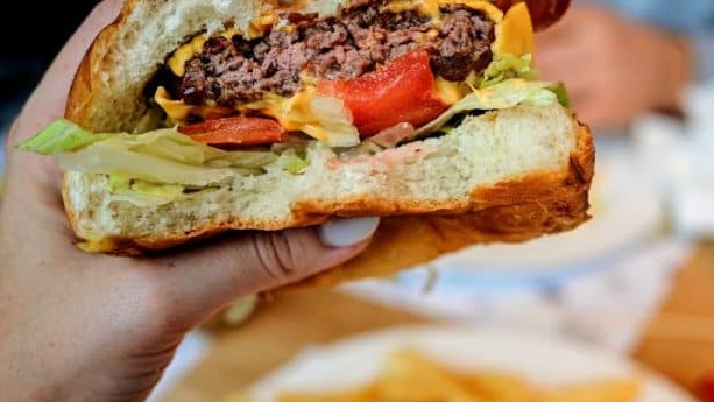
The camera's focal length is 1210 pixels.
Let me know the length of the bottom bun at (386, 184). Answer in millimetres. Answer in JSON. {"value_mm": 105}
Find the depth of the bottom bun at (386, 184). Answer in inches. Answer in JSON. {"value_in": 9.5}
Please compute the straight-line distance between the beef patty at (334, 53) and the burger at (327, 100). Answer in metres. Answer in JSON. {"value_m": 0.014}
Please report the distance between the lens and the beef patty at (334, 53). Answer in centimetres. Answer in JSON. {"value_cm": 25.8}
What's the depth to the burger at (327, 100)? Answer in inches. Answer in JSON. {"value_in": 9.8}
